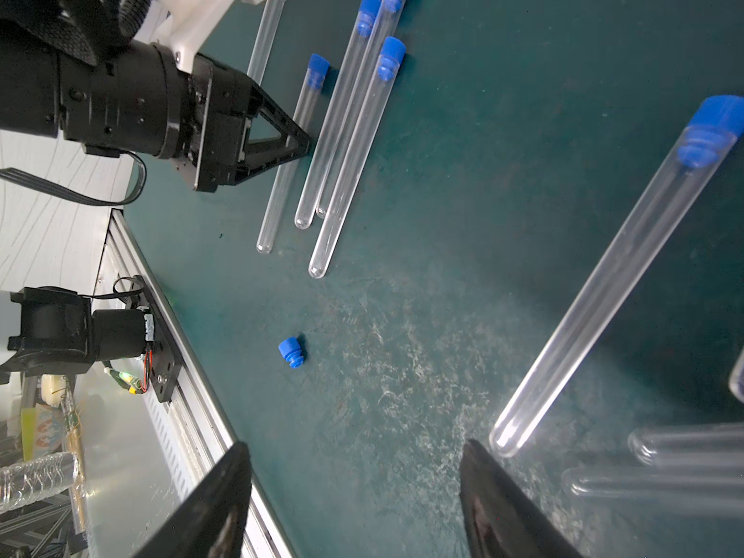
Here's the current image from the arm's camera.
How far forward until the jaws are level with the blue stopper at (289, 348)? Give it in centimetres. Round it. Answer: 14
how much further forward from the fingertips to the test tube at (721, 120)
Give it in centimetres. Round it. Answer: 7
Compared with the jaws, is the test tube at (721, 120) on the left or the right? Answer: right
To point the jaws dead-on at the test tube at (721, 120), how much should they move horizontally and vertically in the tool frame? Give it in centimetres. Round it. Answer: right 14, then up 8
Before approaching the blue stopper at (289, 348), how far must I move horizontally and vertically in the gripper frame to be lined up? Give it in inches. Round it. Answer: left 2, then down 3
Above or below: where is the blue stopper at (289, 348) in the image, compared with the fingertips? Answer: above
